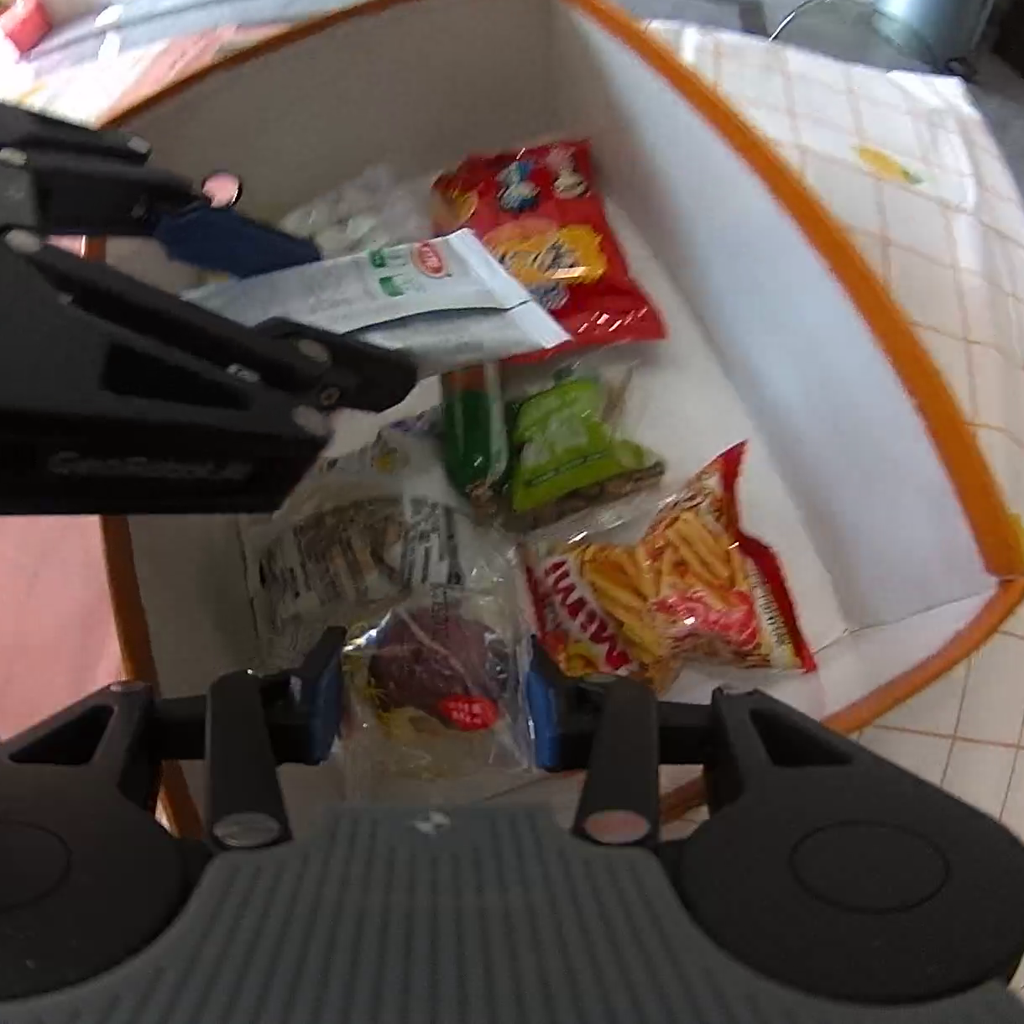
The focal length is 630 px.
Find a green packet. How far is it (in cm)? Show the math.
Position in the image: (571, 461)
Opposite edges: (549, 388), (591, 505)
Apparent span = √((591 - 549)² + (505 - 388)²) = 124 px
Real span ≈ 4.3 cm
Distance = focal length × real span / apparent span = 630 × 4.3 / 124 = 21.8 cm
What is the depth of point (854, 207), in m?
0.258
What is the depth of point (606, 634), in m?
0.187
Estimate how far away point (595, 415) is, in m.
0.203
